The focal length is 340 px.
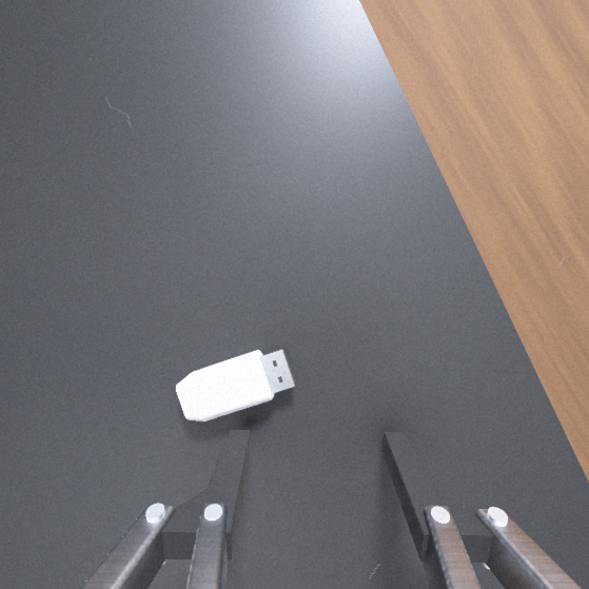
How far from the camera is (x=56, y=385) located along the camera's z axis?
13.9 centimetres

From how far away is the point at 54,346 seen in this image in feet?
0.456

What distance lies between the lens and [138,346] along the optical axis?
0.136m

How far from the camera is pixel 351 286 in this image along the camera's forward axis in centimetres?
13.0

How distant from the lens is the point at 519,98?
0.411 ft

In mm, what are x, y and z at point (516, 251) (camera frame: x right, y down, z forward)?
(82, -16, 126)

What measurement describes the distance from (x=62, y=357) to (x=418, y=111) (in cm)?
16.8

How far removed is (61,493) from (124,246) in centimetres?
10.4

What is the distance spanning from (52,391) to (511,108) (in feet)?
0.681

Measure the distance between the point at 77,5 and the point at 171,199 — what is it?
8.5 cm

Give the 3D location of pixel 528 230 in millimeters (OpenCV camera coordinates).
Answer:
(85, -23, 126)

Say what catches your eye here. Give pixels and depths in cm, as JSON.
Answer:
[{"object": "plug", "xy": [234, 385], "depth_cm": 12.3}]

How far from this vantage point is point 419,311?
0.420 ft

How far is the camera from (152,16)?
133 millimetres

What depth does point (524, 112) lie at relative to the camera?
0.125m
